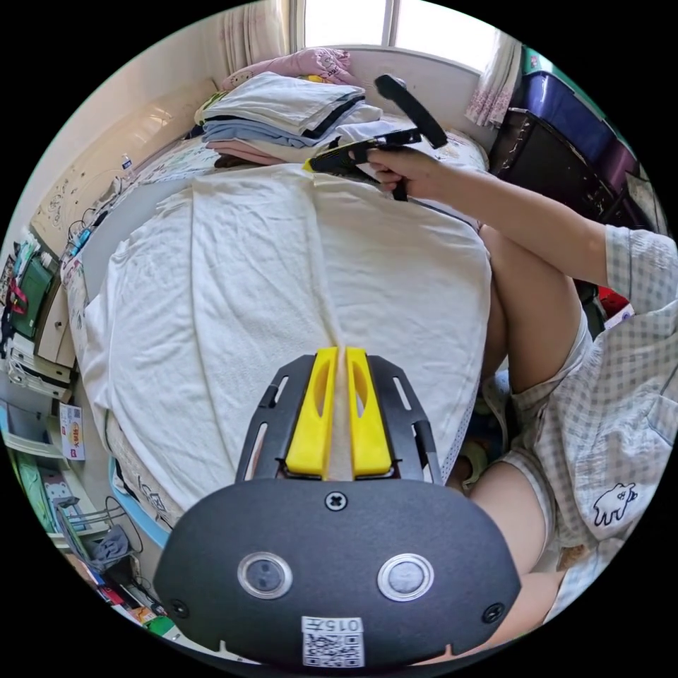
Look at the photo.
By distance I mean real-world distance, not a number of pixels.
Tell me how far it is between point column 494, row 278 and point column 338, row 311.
35.6 cm
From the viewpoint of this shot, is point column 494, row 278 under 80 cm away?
Yes
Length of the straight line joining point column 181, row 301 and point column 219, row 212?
23.5 cm
